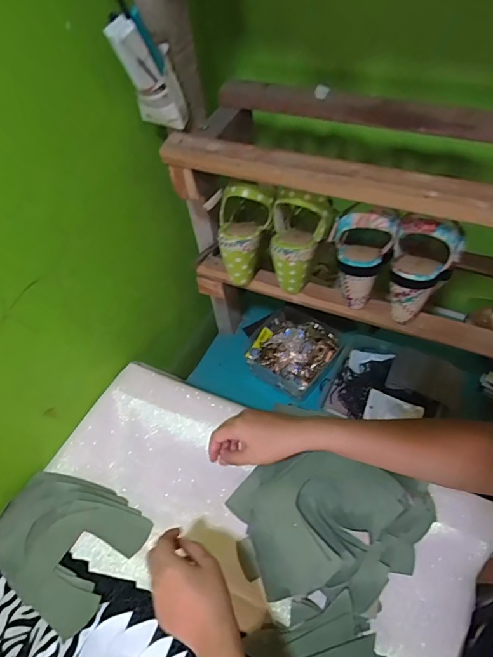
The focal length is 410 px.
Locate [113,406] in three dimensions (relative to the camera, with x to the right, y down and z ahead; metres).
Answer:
(-0.217, 0.133, 0.665)

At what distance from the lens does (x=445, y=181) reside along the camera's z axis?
0.46 meters

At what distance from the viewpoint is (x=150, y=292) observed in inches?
30.74

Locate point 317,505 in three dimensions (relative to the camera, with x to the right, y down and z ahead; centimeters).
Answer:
(9.0, 22.8, 48.9)

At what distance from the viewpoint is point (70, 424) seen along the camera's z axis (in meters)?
0.64

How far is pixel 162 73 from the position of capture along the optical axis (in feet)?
1.76

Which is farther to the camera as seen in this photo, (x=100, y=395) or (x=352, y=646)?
(x=100, y=395)

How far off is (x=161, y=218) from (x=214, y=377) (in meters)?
0.32

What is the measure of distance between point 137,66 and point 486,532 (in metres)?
0.70

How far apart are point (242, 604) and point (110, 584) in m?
0.17

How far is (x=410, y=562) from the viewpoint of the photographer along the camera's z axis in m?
0.47

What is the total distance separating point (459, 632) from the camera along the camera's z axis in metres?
0.43

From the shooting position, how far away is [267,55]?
2.449 feet

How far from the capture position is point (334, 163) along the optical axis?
49.4 centimetres

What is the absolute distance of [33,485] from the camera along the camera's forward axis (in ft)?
1.89

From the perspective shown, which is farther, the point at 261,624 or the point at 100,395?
the point at 100,395

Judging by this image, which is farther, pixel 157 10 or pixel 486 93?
pixel 486 93

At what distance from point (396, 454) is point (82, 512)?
1.423 ft

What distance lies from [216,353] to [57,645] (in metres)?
0.58

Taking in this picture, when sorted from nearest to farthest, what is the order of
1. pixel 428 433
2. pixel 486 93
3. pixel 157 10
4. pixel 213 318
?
pixel 428 433, pixel 157 10, pixel 486 93, pixel 213 318

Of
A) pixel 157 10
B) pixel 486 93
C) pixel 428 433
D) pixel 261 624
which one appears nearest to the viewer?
pixel 428 433

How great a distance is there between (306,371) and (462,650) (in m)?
0.48

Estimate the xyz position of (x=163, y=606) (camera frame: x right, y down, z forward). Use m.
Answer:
(-0.080, 0.267, 0.359)
